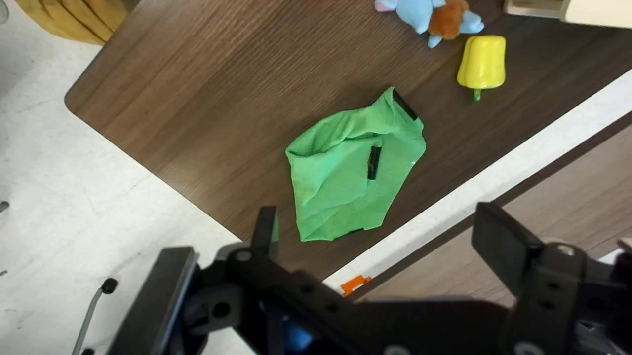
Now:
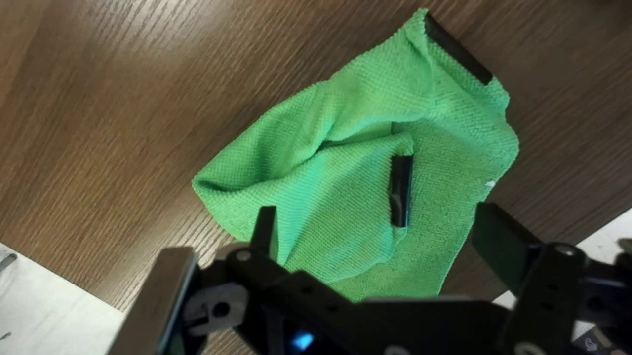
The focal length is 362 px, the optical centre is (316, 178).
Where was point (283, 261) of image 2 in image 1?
[313, 193]
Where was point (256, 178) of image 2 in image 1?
[309, 151]
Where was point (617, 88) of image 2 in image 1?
[466, 126]
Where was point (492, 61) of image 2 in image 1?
[417, 110]
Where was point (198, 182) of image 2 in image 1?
[288, 151]
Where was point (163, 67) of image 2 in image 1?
[273, 96]
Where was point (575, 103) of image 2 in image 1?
[450, 130]
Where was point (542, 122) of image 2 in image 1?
[437, 137]
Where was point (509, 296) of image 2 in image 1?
[418, 218]
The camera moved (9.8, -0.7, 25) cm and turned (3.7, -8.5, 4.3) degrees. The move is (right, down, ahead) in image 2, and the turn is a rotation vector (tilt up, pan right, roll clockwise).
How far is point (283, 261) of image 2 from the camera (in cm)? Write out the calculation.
In image 1: (313, 193)
Lens distortion: small
Corrected for the turn = (313, 193) rotated by (-3.7, 8.5, -4.3) degrees = (369, 215)
Disparity in x = 369 − 283 = 86 px
Pixels from centre = 369 − 316 = 53 px
Depth = (focal length × move right − pixels from centre × move ahead) / disparity = (362 × 9.8 − 53 × 25) / 86 = (3547.6 − 1325) / 86 = 2222.6 / 86 = 25.8 cm
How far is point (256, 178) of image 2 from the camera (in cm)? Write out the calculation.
In image 1: (309, 151)
Lens distortion: small
Corrected for the turn = (309, 151) rotated by (-3.7, 8.5, -4.3) degrees = (362, 173)
Disparity in x = 362 − 256 = 106 px
Pixels from centre = 362 − 316 = 46 px
Depth = (focal length × move right − pixels from centre × move ahead) / disparity = (362 × 9.8 − 46 × 25) / 106 = (3547.6 − 1150) / 106 = 2397.6 / 106 = 22.6 cm
